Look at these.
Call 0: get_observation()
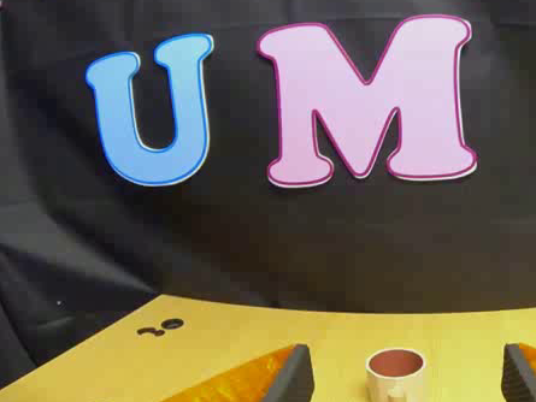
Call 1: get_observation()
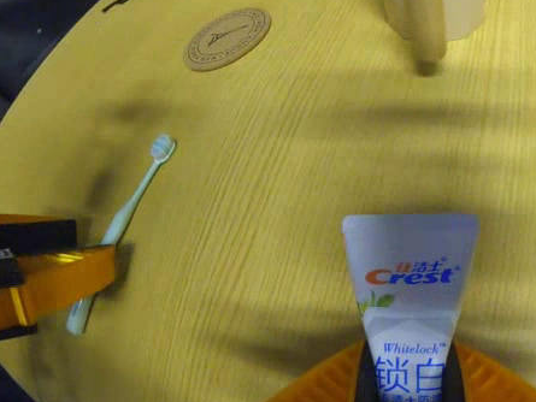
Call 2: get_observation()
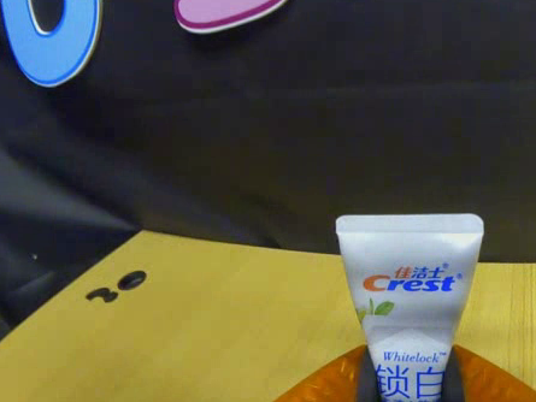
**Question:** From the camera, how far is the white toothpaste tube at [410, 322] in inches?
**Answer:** 4.6 inches

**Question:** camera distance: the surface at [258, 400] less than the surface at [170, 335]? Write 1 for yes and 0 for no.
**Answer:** 1

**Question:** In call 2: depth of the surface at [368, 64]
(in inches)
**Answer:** 10.7 inches

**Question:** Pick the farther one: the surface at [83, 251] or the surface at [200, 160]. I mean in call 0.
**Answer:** the surface at [83, 251]

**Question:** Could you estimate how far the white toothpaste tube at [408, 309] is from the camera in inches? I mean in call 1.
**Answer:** 4.6 inches

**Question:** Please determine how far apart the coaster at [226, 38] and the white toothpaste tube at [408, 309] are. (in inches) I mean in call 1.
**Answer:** 13.0 inches

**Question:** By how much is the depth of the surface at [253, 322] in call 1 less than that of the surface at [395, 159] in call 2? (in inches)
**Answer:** 4.5 inches

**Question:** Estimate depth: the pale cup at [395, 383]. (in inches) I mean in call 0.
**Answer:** 16.0 inches

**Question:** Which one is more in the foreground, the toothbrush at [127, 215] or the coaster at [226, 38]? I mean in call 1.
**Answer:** the toothbrush

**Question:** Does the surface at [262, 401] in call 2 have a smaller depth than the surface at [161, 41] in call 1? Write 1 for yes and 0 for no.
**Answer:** 1

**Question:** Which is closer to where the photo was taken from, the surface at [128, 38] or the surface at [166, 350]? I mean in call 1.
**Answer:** the surface at [166, 350]

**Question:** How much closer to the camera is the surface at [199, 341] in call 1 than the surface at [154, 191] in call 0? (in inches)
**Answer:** 23.1 inches

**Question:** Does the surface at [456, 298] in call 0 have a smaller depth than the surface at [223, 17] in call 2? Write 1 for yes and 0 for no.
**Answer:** 0

